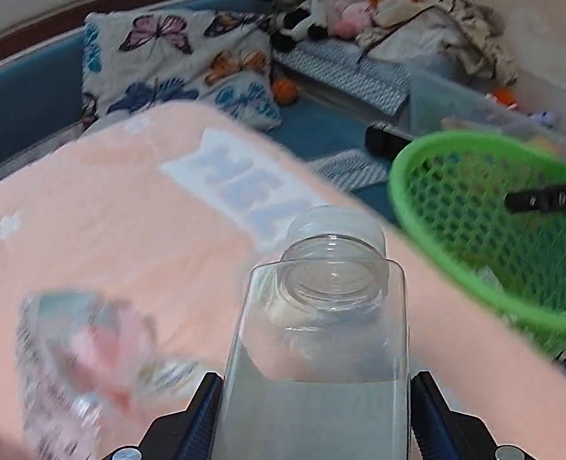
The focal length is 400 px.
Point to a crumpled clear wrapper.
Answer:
[80,357]

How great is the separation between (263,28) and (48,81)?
0.686 metres

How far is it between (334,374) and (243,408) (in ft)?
0.084

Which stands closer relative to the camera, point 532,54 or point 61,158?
point 61,158

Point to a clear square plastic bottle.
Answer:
(308, 422)

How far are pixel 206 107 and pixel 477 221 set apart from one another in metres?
0.388

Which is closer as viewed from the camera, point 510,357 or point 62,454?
point 62,454

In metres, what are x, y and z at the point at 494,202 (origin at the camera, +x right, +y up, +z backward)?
(0.260, 0.040, -0.450)

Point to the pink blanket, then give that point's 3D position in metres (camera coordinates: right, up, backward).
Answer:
[54, 226], at (-0.228, 0.009, -0.355)

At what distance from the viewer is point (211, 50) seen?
110.5 centimetres

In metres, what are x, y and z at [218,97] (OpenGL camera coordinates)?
(-0.185, 0.377, -1.084)

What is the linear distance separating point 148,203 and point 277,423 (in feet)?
1.034

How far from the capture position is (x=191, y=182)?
39.0cm

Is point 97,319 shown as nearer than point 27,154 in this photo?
Yes

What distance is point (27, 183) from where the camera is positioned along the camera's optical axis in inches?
16.84

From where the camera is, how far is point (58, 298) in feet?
0.723

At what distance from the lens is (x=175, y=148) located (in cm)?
44.6

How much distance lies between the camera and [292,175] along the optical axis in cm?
38.8

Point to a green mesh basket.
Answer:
(511,226)

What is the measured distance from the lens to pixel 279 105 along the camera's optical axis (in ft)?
3.986

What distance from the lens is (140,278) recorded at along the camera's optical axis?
29.6cm
